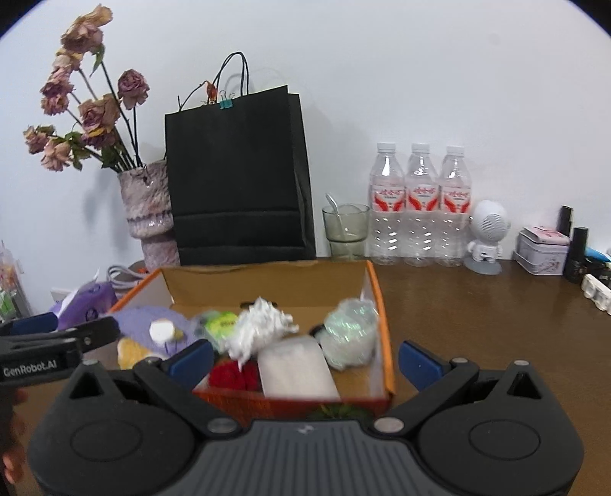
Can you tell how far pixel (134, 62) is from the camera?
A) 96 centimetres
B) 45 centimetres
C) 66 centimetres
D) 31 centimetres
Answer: B) 45 centimetres
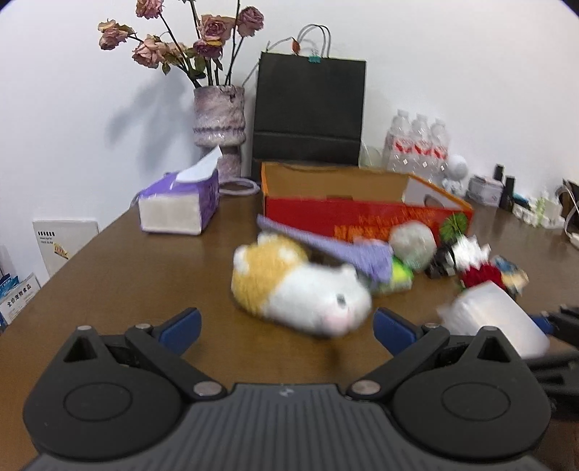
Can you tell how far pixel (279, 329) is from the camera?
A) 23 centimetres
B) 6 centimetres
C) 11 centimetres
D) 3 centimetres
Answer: A) 23 centimetres
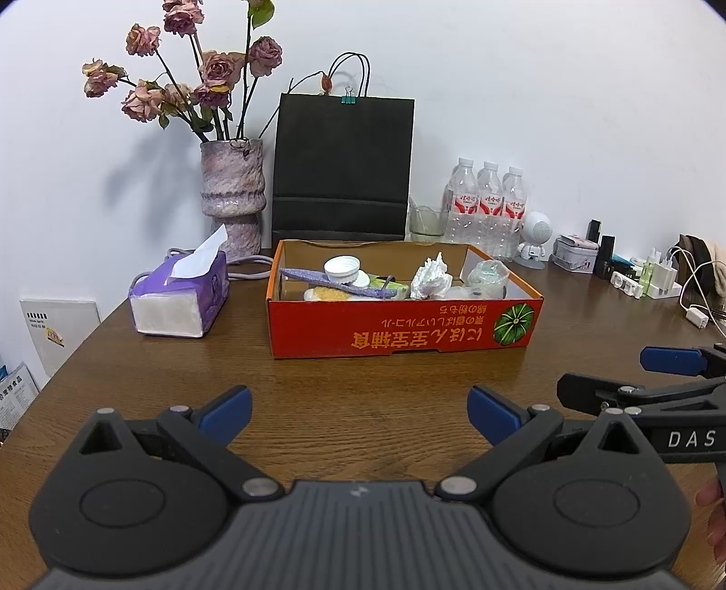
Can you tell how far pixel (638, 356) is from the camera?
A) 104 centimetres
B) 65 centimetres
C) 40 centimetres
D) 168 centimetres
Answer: C) 40 centimetres
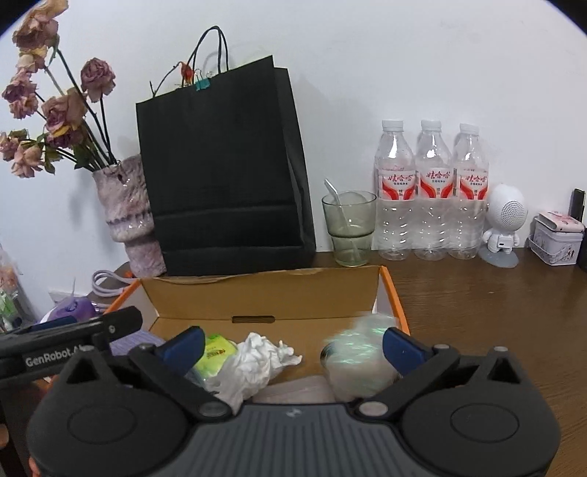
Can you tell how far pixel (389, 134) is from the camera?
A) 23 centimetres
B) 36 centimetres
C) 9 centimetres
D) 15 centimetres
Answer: B) 36 centimetres
